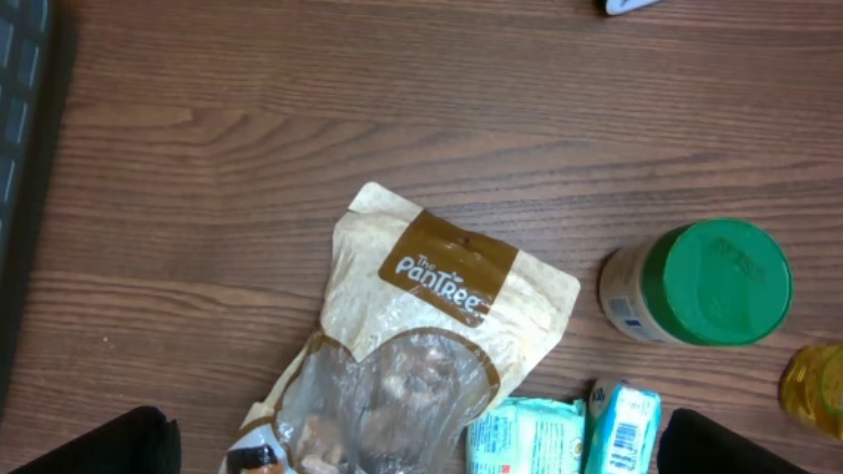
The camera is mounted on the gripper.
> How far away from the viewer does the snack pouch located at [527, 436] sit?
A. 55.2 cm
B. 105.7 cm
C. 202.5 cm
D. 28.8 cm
D
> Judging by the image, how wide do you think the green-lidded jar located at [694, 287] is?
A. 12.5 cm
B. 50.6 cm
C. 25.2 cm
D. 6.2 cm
D
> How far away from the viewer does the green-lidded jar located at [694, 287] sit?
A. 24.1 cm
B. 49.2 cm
A
